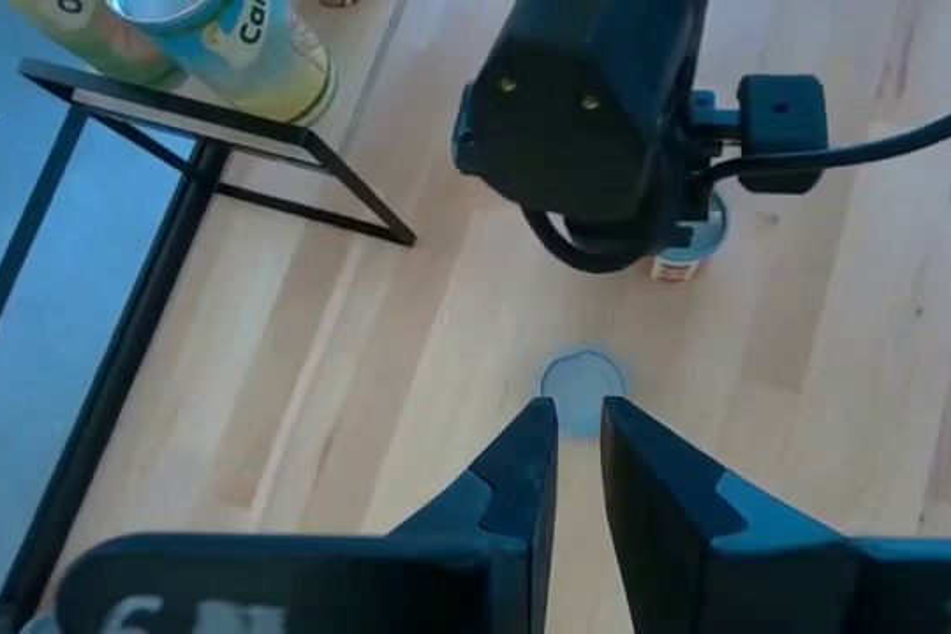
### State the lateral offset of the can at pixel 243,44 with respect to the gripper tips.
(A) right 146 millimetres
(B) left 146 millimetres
B

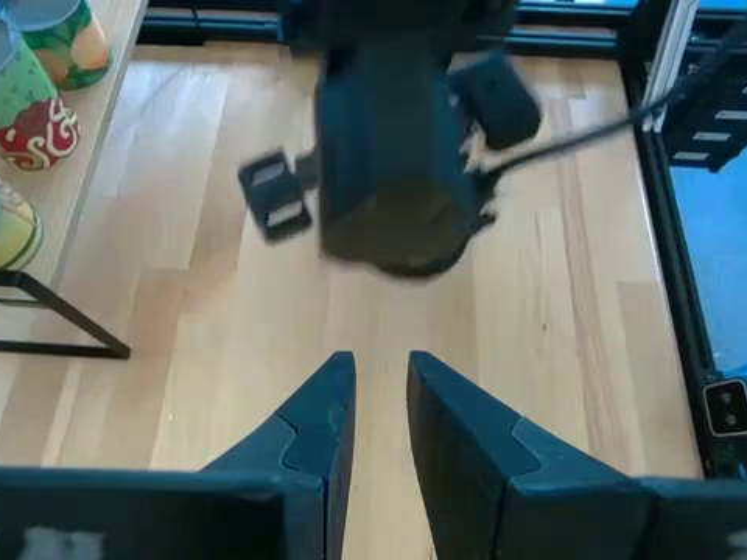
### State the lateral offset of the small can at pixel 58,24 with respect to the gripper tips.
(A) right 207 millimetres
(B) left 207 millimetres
B

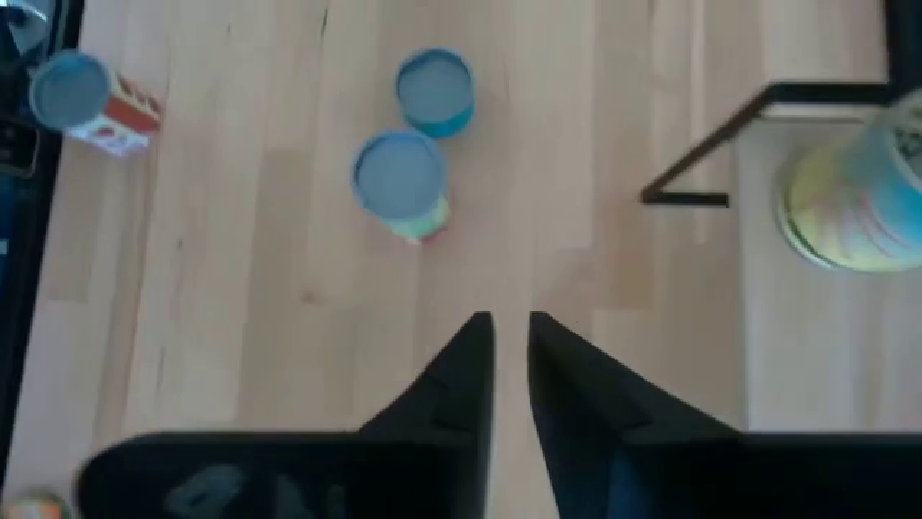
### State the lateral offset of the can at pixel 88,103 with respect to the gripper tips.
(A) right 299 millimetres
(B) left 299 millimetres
B

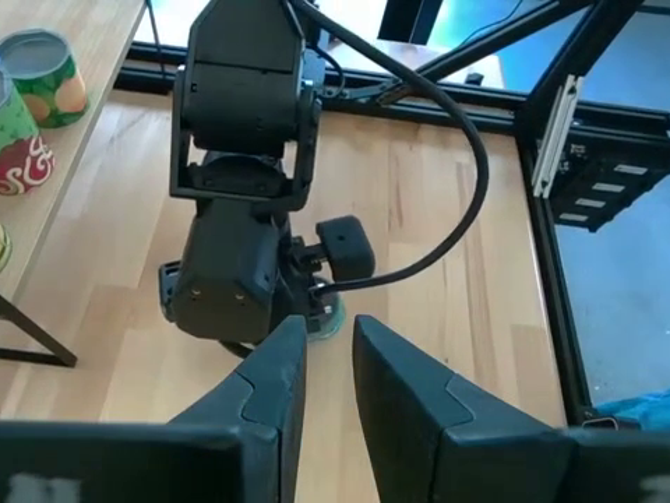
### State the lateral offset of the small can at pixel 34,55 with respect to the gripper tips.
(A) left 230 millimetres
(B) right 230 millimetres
A

